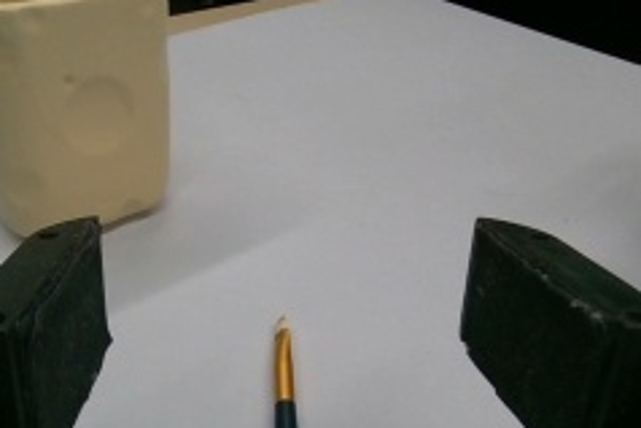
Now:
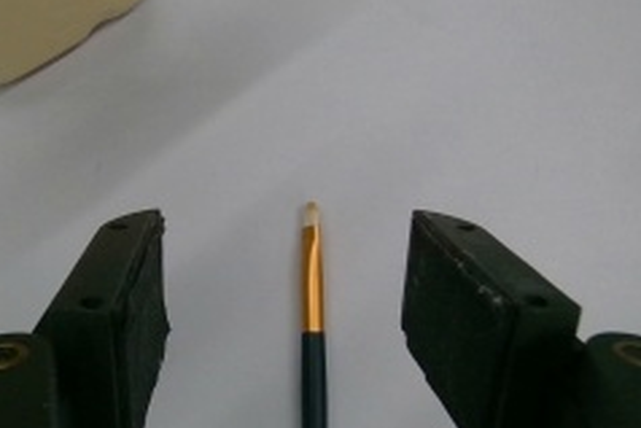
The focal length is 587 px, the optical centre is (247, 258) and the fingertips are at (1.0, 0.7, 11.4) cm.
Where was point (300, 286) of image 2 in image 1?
[272, 373]
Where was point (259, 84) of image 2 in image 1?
[242, 254]
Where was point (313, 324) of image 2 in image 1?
[284, 393]
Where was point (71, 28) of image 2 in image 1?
[108, 204]
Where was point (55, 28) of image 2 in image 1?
[98, 199]
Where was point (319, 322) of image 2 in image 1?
[289, 392]
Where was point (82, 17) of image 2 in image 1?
[117, 197]
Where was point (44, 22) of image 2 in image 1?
[91, 191]
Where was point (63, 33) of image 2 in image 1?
[102, 206]
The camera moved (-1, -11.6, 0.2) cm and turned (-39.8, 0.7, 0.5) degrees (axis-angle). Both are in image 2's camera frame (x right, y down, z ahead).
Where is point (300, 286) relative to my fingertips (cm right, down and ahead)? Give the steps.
Match in image 1: (272, 373)
Lens distortion: small
Corrected for the turn = (272, 373) rotated by (39.8, -0.7, -0.5) degrees = (266, -64)
Disparity in y = -64 − 286 = -350 px
Pixels from centre = -64 − 258 = -322 px
Depth = (focal length × move down − pixels from centre × move ahead) ÷ disparity = (587 × (-11.6) − (-322) × 0.2) ÷ (-350) = (-6809.2 − (-64.4)) ÷ (-350) = -6744.8 ÷ (-350) = 19.3 cm
Right of the camera = (x − centre x) × depth ÷ focal length = (300 − 247) × 19.3 ÷ 587 = 1.7 cm
Down from the camera = (y − centre y) × depth ÷ focal length = (286 − 258) × 19.3 ÷ 587 = 0.9 cm
Offset = (right, down, depth) − fingertips = (1.7, 0.9, 19.3) − (1.0, 0.7, 11.4) = (0.7, 0.2, 7.9) cm
Is that point where the fingertips would close? no
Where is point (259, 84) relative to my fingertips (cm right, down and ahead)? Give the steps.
Match in image 1: (242, 254)
Lens distortion: small
Corrected for the turn = (242, 254) rotated by (39.8, -0.7, -0.5) degrees = (230, -238)
Disparity in y = -238 − 84 = -322 px
Pixels from centre = -238 − 258 = -496 px
Depth = (focal length × move down − pixels from centre × move ahead) ÷ disparity = (587 × (-11.6) − (-496) × 0.2) ÷ (-322) = (-6809.2 − (-99.2)) ÷ (-322) = -6710 ÷ (-322) = 20.8 cm
Right of the camera = (x − centre x) × depth ÷ focal length = (259 − 247) × 20.8 ÷ 587 = 0.4 cm
Down from the camera = (y − centre y) × depth ÷ focal length = (84 − 258) × 20.8 ÷ 587 = -6.2 cm
Offset = (right, down, depth) − fingertips = (0.4, -6.2, 20.8) − (1.0, 0.7, 11.4) = (-0.6, -6.9, 9.4) cm
Is that point where the fingertips would close? no
